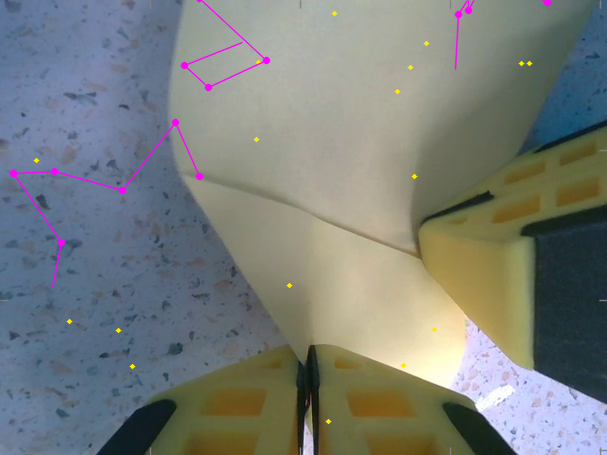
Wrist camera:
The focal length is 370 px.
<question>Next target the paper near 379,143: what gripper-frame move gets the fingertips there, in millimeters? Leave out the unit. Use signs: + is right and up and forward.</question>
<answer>[19, 47, 35]</answer>
